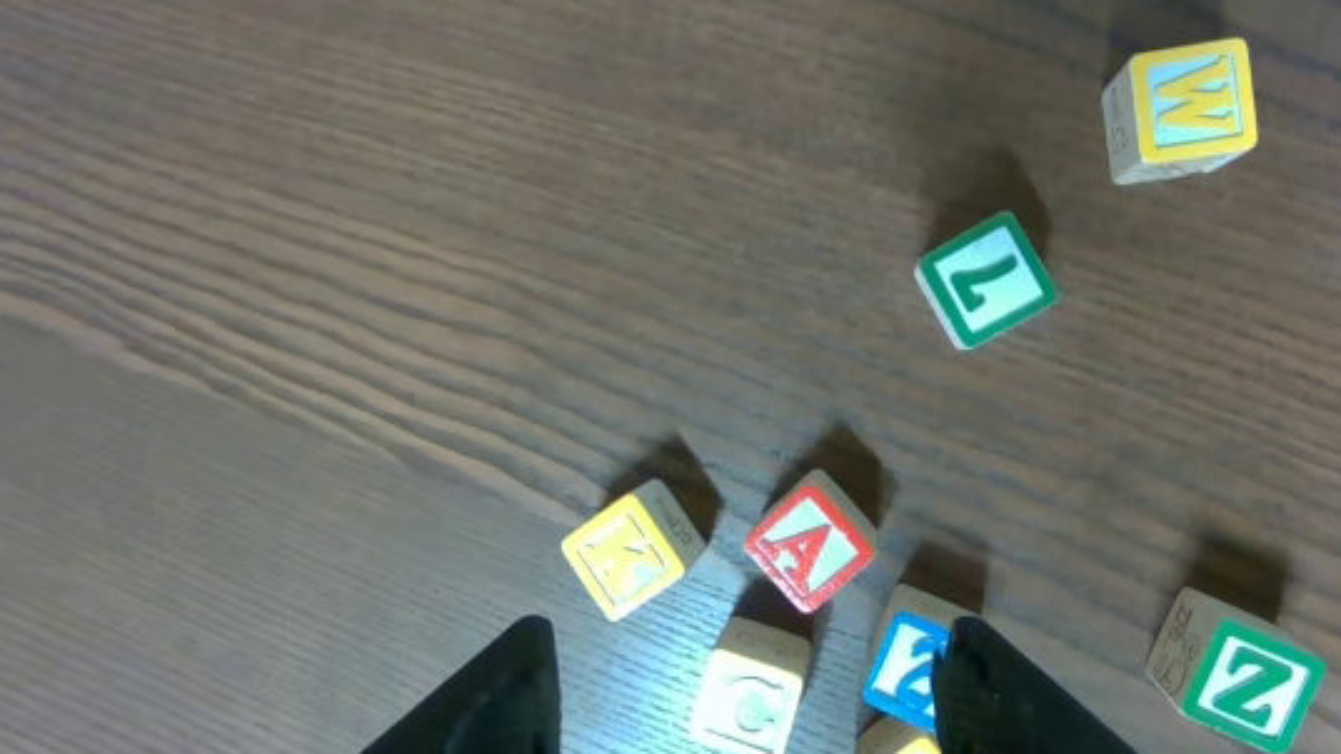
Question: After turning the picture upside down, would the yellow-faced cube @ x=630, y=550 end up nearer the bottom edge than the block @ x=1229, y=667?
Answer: yes

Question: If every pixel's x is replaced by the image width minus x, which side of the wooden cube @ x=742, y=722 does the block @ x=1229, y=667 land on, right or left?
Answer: left

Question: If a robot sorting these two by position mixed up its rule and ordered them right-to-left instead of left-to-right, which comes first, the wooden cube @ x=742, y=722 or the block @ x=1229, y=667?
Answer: the block

